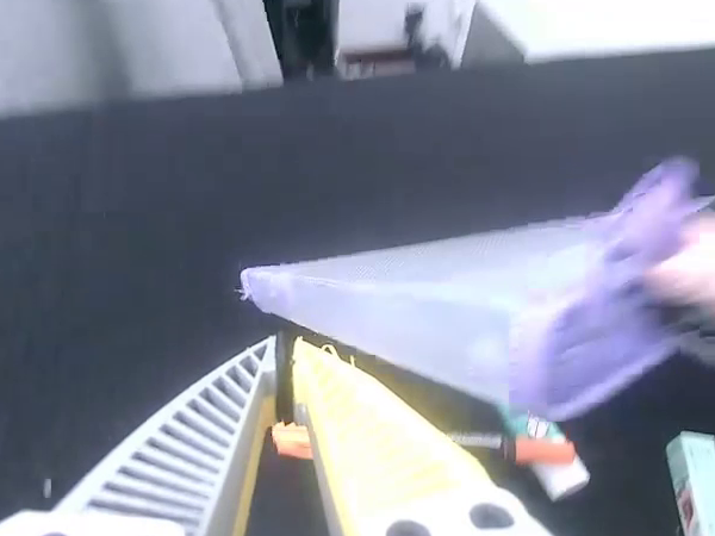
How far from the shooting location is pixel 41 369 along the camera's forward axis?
311mm

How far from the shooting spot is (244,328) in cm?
33.6

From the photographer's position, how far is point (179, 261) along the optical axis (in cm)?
37.1

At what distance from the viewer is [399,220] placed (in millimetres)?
405

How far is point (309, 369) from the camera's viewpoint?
116 mm

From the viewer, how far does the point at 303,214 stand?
16.03 inches

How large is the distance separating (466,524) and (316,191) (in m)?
0.369

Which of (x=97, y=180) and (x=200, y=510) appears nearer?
(x=200, y=510)

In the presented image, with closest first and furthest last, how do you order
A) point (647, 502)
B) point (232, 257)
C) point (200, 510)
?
point (200, 510)
point (647, 502)
point (232, 257)

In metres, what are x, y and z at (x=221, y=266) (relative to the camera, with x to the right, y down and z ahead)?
(-0.094, -0.001, 0.369)

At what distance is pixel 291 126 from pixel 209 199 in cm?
11.5

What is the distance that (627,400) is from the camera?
12.15 inches

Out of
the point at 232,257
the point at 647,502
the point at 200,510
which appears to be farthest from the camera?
the point at 232,257

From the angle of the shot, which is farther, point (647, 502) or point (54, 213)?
point (54, 213)

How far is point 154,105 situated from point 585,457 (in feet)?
1.503

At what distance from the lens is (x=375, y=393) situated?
0.107m

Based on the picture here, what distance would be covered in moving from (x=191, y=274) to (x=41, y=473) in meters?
0.143

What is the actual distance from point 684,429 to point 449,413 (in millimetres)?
125

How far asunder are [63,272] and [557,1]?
93.0 cm

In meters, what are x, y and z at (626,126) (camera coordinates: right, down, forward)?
(0.238, -0.125, 0.487)

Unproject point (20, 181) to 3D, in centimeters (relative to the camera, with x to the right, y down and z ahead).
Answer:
(-26.7, -6.9, 42.4)

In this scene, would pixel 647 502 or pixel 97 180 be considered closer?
pixel 647 502

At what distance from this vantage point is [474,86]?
1.762 ft
